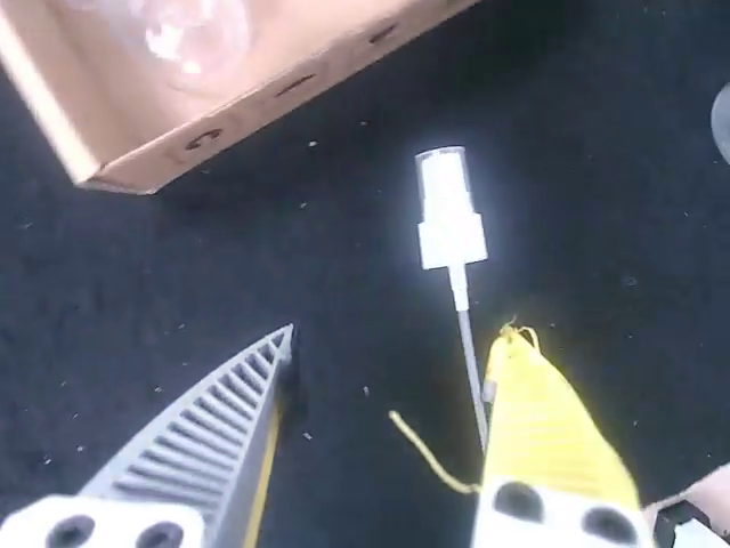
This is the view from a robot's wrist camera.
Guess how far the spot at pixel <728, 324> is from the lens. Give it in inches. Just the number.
8.5
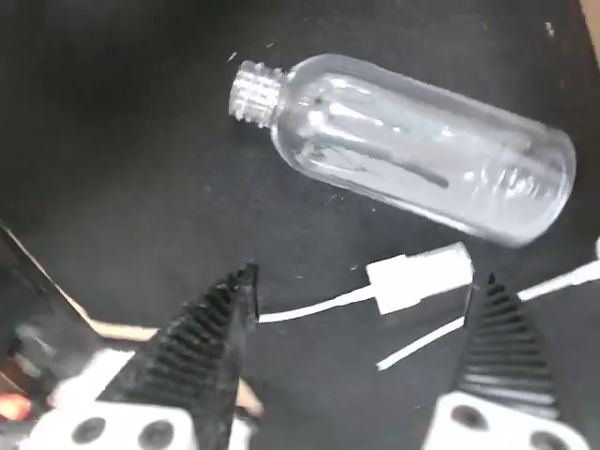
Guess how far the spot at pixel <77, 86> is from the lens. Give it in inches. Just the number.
6.4
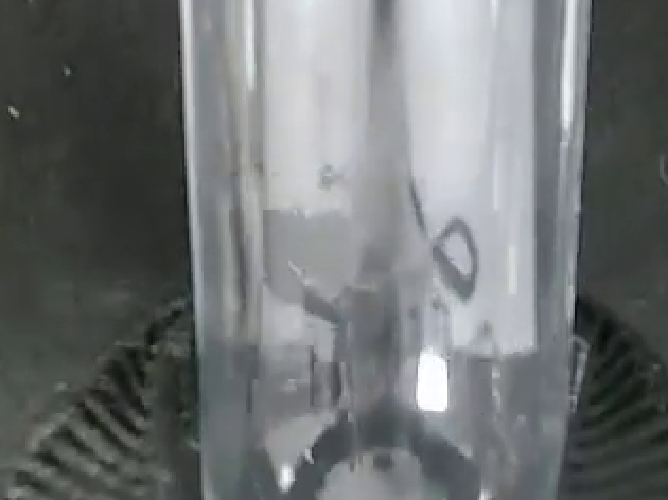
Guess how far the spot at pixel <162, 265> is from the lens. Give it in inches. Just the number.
7.4
